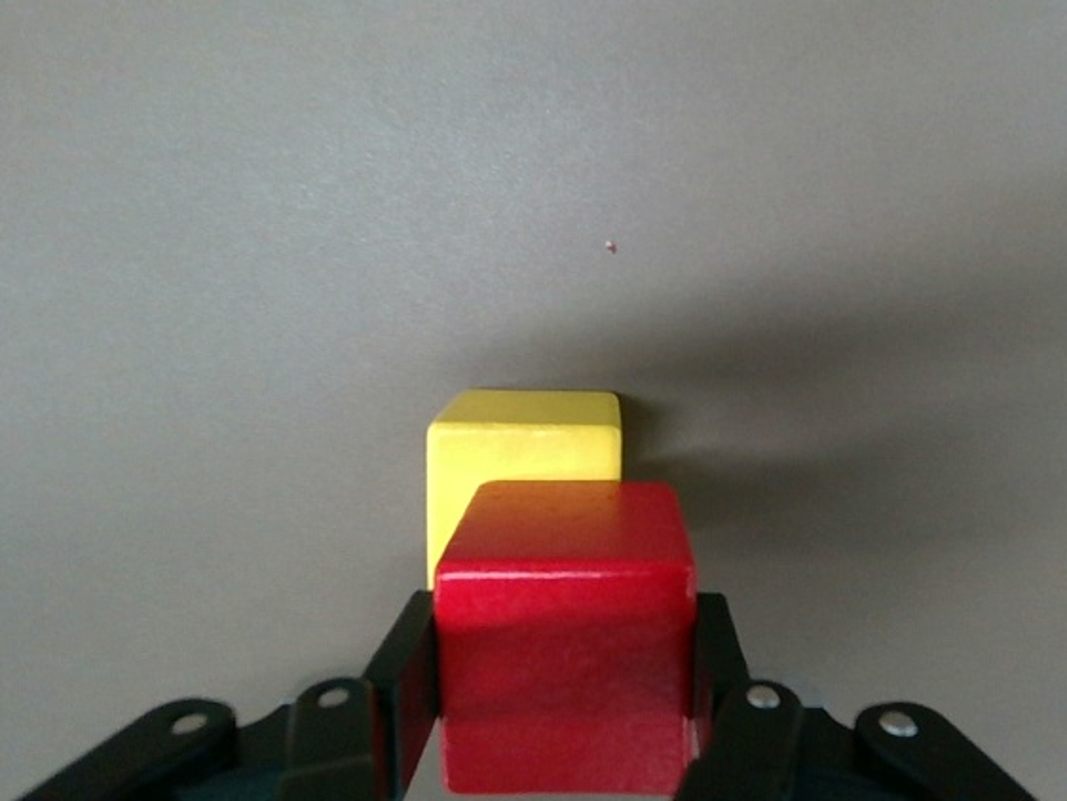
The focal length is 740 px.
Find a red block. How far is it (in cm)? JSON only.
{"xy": [562, 577], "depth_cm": 14.0}
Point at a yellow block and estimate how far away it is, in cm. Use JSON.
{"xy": [496, 435], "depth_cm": 18.7}
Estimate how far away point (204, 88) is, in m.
0.215
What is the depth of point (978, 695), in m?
0.248
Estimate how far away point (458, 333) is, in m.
0.227
